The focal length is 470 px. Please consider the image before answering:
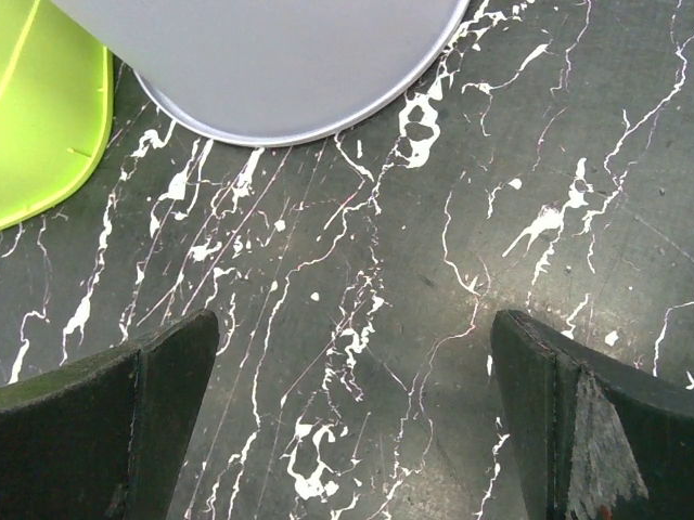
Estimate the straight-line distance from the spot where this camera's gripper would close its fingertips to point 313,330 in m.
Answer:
0.123

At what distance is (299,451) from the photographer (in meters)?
0.260

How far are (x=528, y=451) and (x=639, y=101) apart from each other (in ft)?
0.659

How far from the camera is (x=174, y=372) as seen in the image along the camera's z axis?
118 millimetres

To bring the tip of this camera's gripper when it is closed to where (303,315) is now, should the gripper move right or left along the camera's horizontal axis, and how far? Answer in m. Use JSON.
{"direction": "left", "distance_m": 0.027}

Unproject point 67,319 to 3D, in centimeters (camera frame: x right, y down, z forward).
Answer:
(-18.7, 4.0, 32.7)

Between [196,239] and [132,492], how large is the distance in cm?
21.9

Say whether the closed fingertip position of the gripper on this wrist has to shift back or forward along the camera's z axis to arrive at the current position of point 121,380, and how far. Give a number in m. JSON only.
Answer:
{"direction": "back", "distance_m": 0.055}

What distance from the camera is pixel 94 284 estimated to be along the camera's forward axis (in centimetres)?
32.4

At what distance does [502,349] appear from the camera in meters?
0.136

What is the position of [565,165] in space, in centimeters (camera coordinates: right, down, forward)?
(11.3, -4.9, 23.6)

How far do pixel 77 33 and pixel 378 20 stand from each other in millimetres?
226

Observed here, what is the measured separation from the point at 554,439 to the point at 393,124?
0.210m

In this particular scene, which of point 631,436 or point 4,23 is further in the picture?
point 4,23

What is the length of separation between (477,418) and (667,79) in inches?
7.74

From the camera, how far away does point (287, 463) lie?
0.262m

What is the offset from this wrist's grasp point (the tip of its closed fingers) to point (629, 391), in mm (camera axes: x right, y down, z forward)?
(46, 4, -73)

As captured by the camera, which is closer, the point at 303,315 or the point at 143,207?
the point at 303,315

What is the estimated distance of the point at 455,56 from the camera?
264 millimetres

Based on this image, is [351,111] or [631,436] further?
[351,111]

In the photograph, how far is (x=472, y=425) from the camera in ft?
0.763

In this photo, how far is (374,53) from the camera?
242mm

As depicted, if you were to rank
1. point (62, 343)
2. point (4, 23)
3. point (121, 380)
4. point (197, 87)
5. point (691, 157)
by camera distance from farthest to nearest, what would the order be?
1. point (62, 343)
2. point (4, 23)
3. point (197, 87)
4. point (691, 157)
5. point (121, 380)

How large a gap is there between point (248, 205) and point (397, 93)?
0.111 meters

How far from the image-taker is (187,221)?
307 millimetres

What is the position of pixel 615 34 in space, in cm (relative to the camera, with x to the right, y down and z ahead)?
(14.1, -11.9, 23.7)

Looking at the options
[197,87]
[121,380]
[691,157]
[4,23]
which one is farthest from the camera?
[4,23]
